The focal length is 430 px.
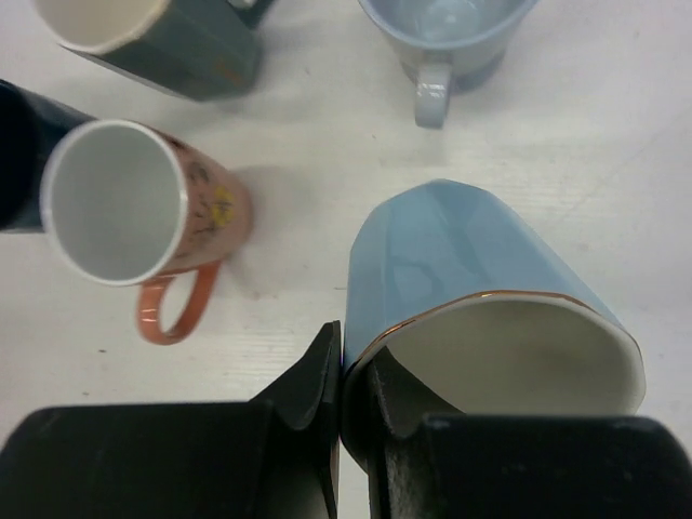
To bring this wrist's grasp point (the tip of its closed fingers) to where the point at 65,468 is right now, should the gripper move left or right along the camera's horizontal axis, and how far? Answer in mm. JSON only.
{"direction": "left", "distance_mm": 20}

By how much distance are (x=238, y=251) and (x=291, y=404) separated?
0.902 ft

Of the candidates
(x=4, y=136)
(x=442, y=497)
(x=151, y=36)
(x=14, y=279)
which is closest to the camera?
(x=442, y=497)

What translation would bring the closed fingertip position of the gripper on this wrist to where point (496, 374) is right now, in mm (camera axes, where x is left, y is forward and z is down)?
(-53, 4, 21)

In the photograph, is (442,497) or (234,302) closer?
(442,497)

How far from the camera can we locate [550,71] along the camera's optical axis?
253 millimetres

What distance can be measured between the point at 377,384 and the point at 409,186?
20.6 centimetres

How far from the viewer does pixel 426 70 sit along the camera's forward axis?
0.19m

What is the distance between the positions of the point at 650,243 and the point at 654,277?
20 millimetres

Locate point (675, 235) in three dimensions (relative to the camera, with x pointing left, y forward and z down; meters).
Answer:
(-0.187, 0.245, -0.018)

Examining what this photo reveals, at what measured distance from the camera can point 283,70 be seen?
28.7 centimetres

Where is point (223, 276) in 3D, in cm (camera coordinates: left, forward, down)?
(9.5, 30.7, 0.7)

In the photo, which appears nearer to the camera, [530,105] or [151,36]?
[151,36]

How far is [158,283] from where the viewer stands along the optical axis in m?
0.23

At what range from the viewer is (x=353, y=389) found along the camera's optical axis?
10.3 cm

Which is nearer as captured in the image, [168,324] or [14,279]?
[168,324]

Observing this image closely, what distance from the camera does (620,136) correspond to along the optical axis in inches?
9.74

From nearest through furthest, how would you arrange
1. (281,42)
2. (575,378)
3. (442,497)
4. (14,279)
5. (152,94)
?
(442,497), (575,378), (281,42), (152,94), (14,279)

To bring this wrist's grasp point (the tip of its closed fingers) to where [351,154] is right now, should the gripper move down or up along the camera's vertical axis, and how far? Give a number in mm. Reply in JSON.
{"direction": "up", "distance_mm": 92}

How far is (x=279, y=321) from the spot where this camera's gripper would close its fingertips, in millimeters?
160

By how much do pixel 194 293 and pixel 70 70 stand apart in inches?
8.49

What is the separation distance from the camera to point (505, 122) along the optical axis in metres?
0.26

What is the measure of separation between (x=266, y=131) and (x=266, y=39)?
62 mm

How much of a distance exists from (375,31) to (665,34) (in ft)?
0.55

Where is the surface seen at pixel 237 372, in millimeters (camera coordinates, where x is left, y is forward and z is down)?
(85, 309, 77)

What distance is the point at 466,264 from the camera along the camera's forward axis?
112 millimetres

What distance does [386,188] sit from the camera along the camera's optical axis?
27.8cm
